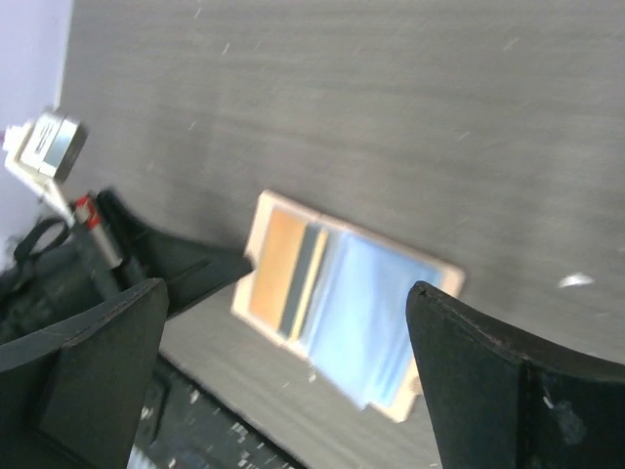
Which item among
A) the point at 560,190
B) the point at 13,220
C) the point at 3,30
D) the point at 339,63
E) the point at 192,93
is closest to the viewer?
the point at 560,190

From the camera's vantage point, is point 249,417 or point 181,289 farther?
point 249,417

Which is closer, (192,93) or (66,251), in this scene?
(66,251)

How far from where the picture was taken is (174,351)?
0.391 m

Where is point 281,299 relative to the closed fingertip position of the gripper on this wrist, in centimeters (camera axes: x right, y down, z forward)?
(-1.3, 2.9, 16.7)

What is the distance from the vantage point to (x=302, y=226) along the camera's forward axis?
0.305m

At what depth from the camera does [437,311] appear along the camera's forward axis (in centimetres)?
11.8

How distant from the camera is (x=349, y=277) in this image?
0.930 ft

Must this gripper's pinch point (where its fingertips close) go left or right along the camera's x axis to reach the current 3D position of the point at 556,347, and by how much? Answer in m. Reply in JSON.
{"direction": "right", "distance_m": 0.061}

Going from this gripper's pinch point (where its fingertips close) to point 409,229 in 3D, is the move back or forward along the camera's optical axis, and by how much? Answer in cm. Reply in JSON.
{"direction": "forward", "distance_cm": 11.7}

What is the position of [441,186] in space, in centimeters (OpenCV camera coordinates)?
(7.7, -2.9, 25.5)

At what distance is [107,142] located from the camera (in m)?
0.456

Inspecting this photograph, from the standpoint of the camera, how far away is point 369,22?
28.2 centimetres

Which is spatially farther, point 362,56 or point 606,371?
point 362,56

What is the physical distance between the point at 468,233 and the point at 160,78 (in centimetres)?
32.3

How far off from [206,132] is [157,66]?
103 mm

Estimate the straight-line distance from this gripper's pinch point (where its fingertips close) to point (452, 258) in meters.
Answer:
0.138

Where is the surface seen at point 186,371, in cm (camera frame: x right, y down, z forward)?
(-11.8, 12.7, 38.4)

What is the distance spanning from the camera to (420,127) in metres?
0.262

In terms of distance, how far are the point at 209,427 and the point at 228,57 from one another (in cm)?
32.0

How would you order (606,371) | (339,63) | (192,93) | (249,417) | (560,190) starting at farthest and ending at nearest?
1. (192,93)
2. (249,417)
3. (339,63)
4. (560,190)
5. (606,371)

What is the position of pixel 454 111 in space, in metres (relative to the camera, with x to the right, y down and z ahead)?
(0.083, -0.071, 0.251)

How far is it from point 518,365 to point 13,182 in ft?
2.215

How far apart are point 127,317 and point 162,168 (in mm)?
317

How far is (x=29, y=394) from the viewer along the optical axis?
0.228 ft

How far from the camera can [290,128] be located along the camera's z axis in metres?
0.317

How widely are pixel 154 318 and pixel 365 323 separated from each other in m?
0.167
